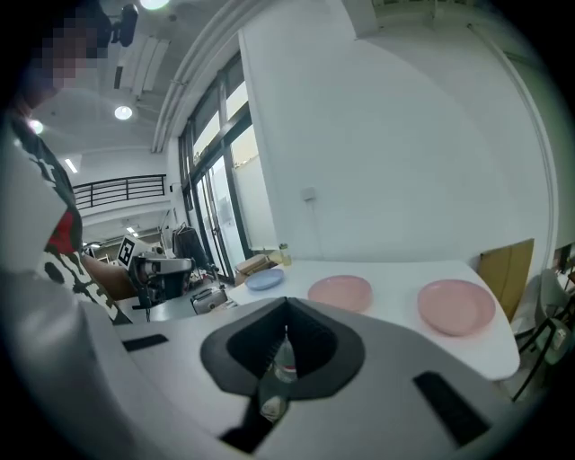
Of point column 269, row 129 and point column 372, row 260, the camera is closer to point column 372, row 260.
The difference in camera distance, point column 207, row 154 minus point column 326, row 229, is 113.3cm.
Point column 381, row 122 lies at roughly 57.8cm from the camera.
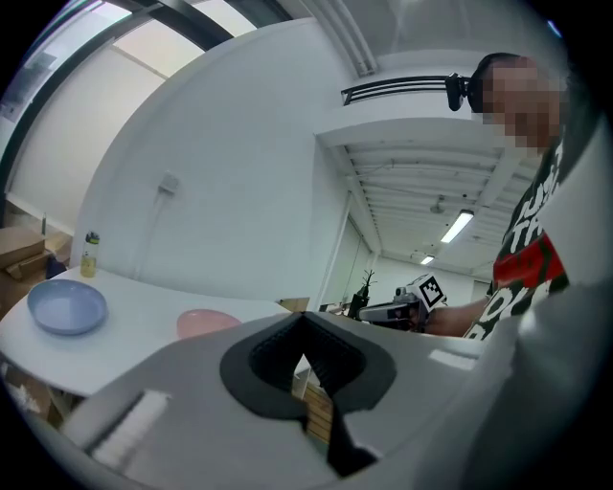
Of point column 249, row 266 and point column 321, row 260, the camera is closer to point column 249, row 266.
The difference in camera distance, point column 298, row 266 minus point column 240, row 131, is 72.4cm.
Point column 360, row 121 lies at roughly 102.9cm from the camera.
